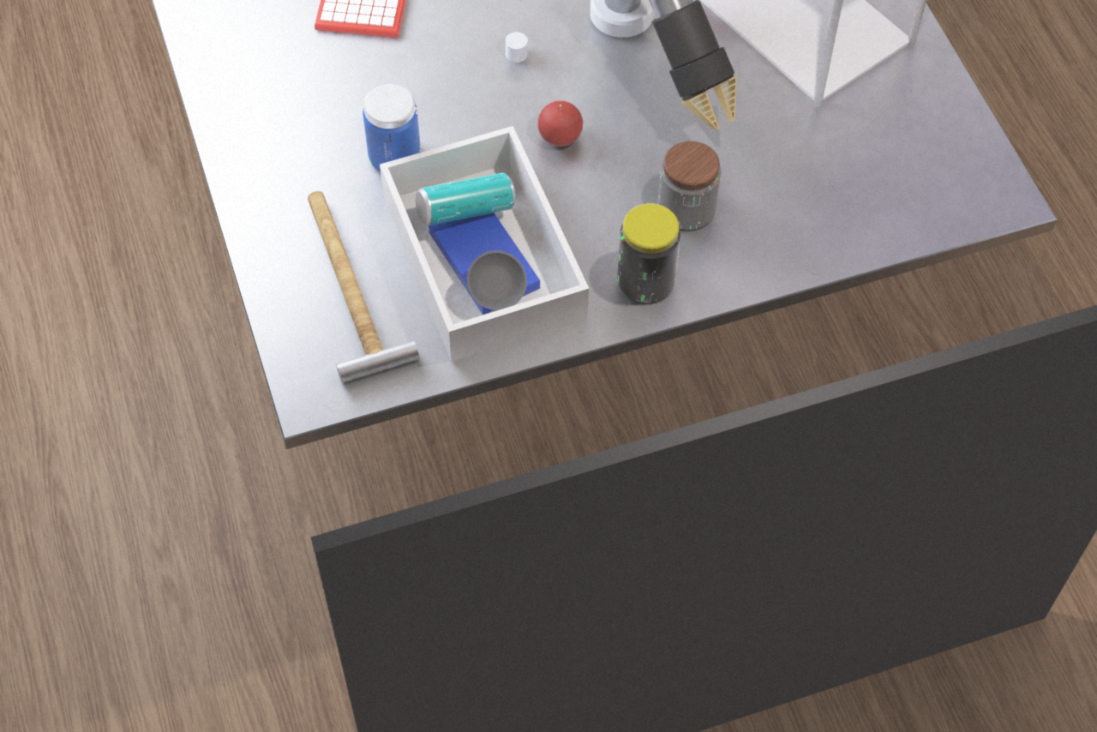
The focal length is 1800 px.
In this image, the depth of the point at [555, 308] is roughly 2.45m.
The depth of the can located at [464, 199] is 2.51m.
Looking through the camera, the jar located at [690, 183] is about 2.49m away.
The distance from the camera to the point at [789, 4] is 2.80m.
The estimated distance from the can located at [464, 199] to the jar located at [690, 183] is 0.31m.
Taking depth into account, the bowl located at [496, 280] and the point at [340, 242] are 0.24m apart.
